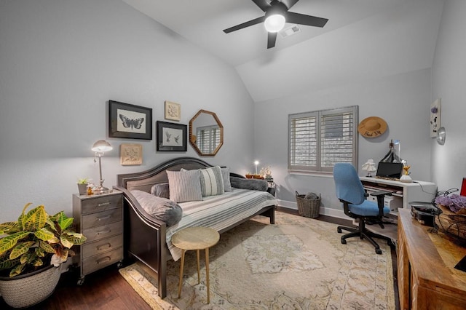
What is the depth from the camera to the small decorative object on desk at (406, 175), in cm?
262.2
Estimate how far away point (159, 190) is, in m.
2.605
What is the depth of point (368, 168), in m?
3.156
